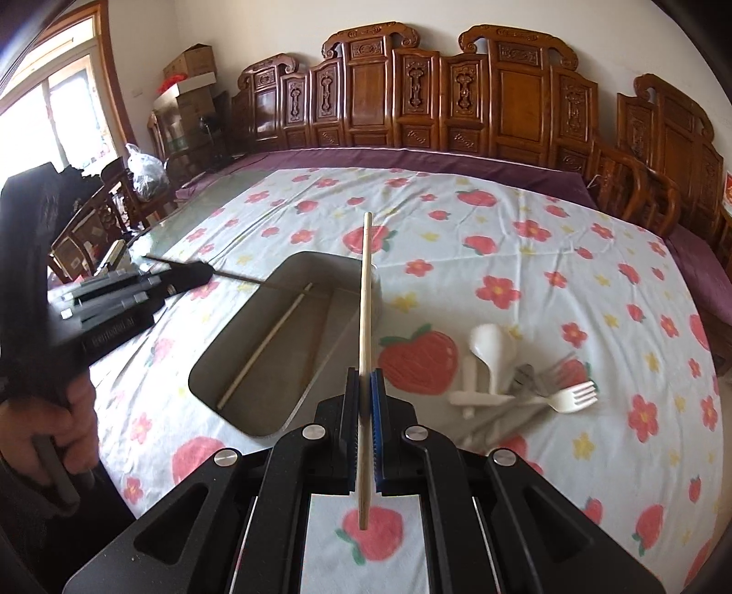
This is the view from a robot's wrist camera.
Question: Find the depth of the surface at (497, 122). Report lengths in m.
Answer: 0.891

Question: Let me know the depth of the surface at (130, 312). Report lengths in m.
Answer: 0.097

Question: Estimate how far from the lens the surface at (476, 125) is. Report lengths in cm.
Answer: 94.4

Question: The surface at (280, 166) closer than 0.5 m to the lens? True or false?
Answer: False.

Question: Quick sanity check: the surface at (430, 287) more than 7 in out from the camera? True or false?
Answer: True.

